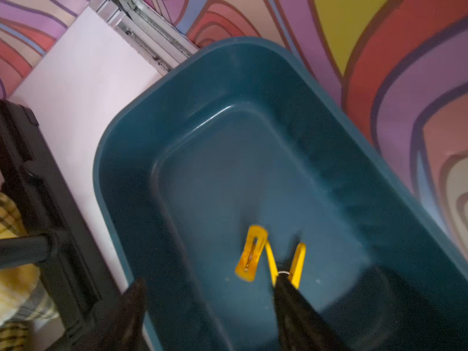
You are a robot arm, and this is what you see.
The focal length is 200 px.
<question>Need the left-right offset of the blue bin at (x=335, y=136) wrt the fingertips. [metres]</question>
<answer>right: 0.078</answer>
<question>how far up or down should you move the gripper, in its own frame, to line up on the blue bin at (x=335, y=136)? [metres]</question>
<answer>up: 0.053</answer>
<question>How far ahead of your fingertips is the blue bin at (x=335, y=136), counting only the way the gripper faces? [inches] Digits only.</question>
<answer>2.4</answer>
